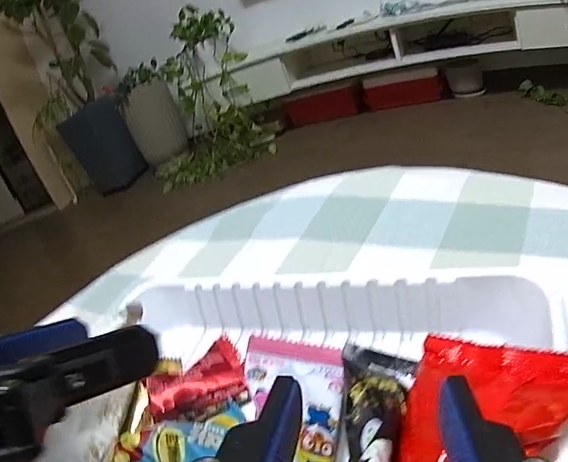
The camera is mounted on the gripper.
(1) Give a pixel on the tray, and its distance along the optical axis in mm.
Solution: <480, 296>, 195 mm
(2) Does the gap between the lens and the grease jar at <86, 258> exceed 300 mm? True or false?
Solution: The camera can't see the grease jar from here.
